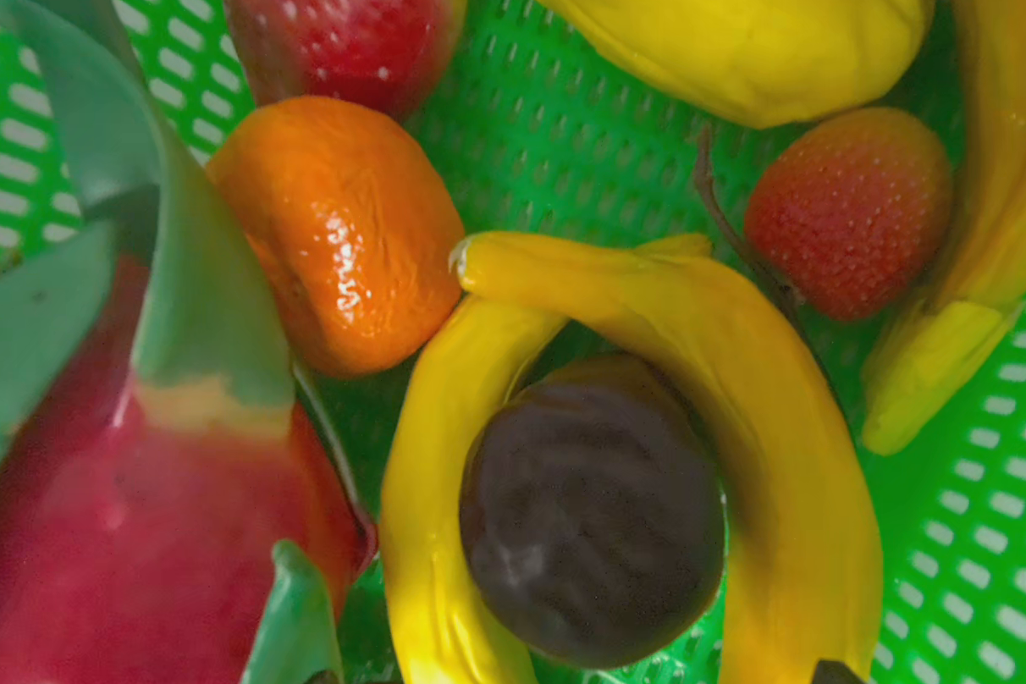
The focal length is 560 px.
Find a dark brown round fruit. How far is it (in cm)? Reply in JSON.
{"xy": [593, 513], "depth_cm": 10.5}
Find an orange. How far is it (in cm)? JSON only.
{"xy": [338, 232], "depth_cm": 12.1}
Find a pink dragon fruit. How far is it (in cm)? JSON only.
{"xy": [85, 558], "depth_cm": 8.8}
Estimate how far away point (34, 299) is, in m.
0.089
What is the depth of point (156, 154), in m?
0.100
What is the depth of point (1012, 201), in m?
0.095
